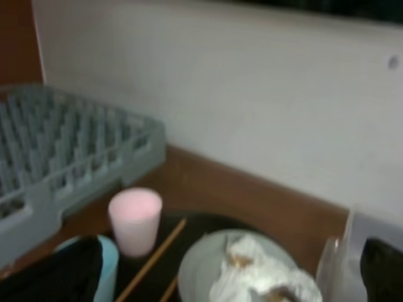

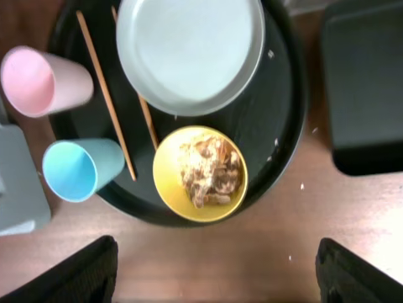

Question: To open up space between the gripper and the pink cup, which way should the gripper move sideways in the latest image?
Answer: right

